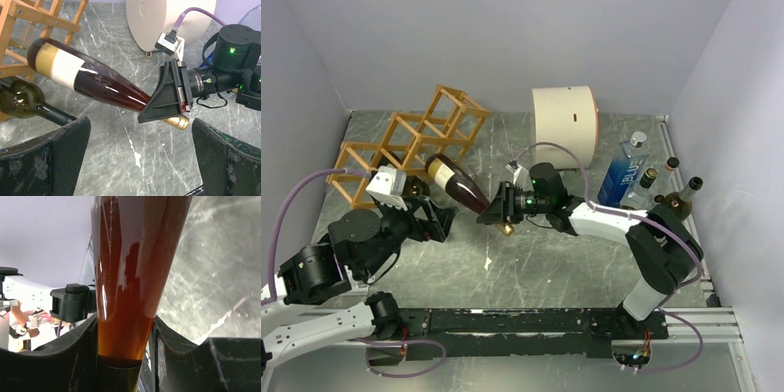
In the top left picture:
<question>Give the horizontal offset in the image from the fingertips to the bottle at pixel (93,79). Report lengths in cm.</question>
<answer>left by 9.2</answer>
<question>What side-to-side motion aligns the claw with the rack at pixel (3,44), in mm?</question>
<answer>left by 222</answer>
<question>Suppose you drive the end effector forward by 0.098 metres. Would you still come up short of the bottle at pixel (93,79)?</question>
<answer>Yep.</answer>
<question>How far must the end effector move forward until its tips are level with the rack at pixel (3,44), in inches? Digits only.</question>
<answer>6.2</answer>
